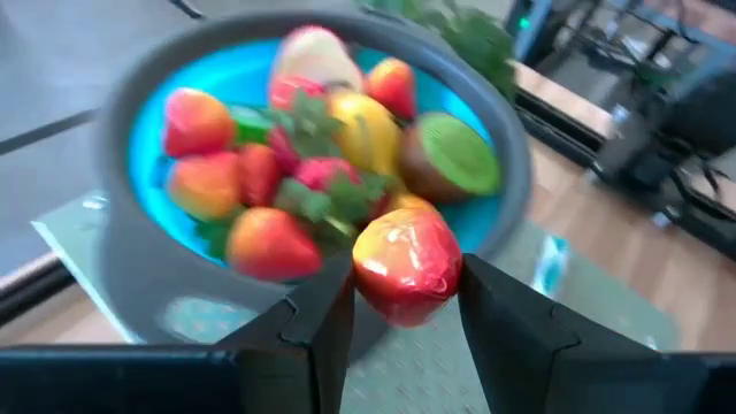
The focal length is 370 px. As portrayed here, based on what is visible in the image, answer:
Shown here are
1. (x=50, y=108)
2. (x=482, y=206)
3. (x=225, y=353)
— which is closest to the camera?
(x=225, y=353)

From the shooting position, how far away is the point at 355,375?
0.604 feet

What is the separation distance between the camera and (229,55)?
0.720 ft

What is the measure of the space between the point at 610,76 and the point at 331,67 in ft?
8.657

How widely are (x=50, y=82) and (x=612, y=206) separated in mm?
2193

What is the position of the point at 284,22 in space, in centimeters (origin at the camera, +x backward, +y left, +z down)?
(-22.8, 5.3, -11.6)

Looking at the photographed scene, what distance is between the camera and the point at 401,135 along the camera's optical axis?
0.201m

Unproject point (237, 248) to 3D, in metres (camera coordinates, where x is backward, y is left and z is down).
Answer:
(-0.142, 0.051, 0.015)

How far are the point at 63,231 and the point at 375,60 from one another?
0.208 m

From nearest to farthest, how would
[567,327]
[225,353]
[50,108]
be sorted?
[225,353] < [567,327] < [50,108]

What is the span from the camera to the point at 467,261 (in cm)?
9.8

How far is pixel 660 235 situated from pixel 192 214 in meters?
0.578

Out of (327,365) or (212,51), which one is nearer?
(327,365)

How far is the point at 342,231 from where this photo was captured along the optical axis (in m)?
0.147

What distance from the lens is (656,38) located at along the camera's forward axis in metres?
2.272

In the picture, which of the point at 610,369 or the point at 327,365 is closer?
the point at 610,369

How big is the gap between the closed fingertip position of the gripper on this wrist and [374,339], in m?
0.025

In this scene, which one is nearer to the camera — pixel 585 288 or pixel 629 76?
pixel 585 288

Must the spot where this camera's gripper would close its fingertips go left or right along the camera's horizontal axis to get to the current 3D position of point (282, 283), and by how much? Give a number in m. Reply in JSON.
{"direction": "left", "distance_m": 0.044}

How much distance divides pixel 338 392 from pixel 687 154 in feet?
1.892

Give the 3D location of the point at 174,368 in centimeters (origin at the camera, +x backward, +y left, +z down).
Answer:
(-3.5, 1.8, 1.5)

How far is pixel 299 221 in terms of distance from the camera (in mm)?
152

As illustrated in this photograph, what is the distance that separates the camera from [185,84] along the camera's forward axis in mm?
200

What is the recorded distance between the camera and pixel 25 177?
4.401 ft

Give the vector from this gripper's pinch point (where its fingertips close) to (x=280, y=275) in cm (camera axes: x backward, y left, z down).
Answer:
(-3.3, 4.5, 0.6)

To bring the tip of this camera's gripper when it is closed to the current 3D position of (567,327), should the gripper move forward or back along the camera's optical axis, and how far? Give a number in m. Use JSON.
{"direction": "back", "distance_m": 0.046}

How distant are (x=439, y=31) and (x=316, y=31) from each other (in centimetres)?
10.8
